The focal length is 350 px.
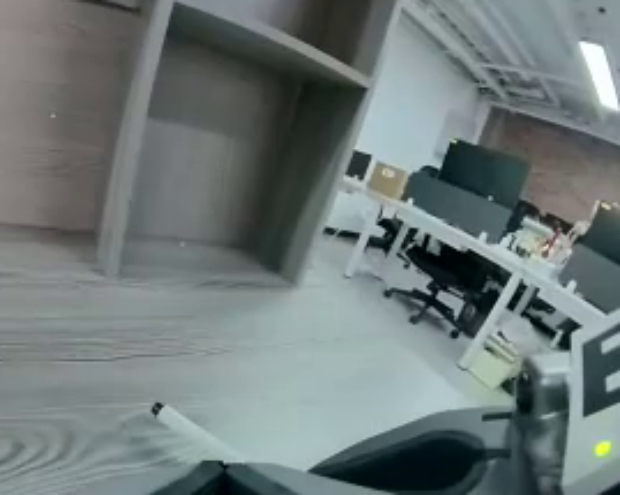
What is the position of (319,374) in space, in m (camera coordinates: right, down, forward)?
(0.011, 0.113, 0.301)

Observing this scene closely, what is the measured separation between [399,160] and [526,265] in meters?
2.980

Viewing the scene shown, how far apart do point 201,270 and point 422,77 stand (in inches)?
191.66

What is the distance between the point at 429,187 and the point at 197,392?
8.477 feet

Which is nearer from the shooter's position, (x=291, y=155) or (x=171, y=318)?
(x=171, y=318)

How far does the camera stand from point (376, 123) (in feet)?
13.928

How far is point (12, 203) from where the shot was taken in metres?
0.317

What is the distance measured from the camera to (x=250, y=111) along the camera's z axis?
0.468 metres

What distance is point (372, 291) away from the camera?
2924mm

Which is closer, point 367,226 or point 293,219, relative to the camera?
point 293,219

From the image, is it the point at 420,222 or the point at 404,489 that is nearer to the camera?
the point at 404,489

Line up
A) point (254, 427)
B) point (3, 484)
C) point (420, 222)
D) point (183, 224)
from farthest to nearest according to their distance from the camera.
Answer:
point (420, 222) > point (183, 224) > point (254, 427) > point (3, 484)

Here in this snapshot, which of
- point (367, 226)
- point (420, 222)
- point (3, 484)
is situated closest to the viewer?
point (3, 484)

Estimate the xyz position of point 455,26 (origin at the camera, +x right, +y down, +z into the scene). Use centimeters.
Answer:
(183.8, -268.1, 396.8)

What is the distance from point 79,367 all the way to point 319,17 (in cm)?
52.3

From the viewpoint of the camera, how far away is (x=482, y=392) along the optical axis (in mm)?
1990

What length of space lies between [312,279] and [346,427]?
0.293 metres

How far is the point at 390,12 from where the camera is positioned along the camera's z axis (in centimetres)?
39.9

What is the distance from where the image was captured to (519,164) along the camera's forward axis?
2.216m

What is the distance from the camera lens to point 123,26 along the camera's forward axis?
0.324 m

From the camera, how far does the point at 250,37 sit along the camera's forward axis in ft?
1.063

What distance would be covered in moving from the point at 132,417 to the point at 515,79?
6.118m

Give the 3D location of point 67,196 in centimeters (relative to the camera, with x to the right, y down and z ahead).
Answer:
(-28.8, -7.1, 35.7)
